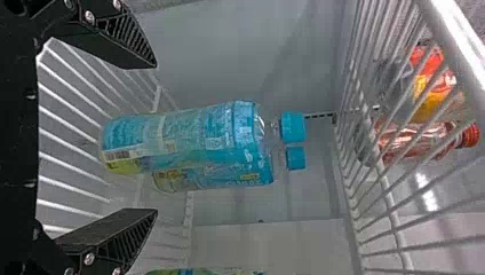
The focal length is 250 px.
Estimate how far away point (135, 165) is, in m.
0.248
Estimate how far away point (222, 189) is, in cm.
49.0
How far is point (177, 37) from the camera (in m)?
0.315
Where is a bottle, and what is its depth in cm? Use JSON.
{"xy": [214, 134], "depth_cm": 22.2}
